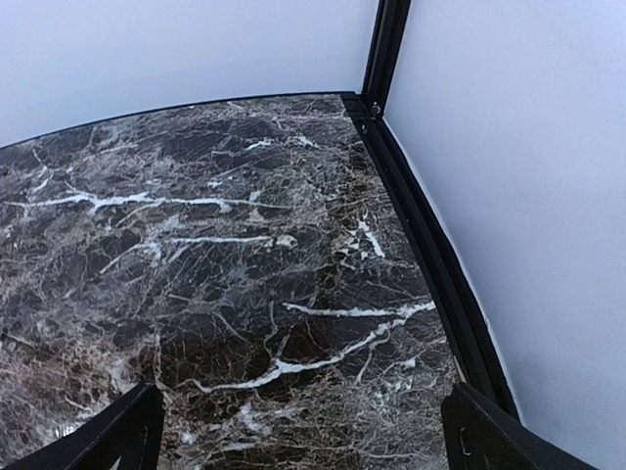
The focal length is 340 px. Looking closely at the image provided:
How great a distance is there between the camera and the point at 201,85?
0.393 m

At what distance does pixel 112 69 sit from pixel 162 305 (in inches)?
12.23

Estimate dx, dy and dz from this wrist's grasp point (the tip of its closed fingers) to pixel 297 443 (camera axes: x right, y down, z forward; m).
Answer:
(-0.004, 0.079, 0.091)

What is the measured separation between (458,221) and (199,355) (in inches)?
10.58

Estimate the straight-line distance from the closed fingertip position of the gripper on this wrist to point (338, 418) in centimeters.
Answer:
12.4

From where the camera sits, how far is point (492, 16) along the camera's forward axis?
0.212 metres

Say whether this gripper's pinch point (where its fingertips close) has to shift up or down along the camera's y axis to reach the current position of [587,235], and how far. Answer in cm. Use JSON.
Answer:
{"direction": "up", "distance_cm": 5.2}

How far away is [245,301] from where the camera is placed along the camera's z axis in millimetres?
241

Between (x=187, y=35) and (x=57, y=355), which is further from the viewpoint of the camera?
(x=187, y=35)

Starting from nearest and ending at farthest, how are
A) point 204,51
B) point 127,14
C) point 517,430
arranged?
point 517,430, point 127,14, point 204,51

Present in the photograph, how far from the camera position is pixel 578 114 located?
16.0 centimetres

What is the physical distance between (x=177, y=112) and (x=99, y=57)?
0.129 m

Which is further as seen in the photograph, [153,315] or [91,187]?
[91,187]

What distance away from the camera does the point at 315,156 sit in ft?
1.101

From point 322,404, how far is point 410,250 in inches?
5.81

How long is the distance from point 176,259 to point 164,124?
190 mm

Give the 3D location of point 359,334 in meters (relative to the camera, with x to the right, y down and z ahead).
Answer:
(0.040, 0.070, 0.231)

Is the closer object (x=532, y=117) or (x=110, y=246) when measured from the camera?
(x=532, y=117)

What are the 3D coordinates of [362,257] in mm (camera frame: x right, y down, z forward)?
(47, 17, 270)

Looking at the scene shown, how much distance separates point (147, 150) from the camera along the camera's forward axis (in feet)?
1.083

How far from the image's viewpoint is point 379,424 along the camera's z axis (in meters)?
0.194

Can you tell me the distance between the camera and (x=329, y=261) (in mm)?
264

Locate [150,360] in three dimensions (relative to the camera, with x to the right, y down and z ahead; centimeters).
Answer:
(-10.8, 8.7, 20.8)

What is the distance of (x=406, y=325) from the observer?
23.6 cm

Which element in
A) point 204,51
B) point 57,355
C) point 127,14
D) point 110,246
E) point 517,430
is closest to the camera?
point 517,430

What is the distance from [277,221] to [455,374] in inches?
7.42

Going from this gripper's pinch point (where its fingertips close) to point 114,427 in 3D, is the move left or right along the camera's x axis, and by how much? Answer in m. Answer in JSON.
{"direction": "left", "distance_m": 0.047}
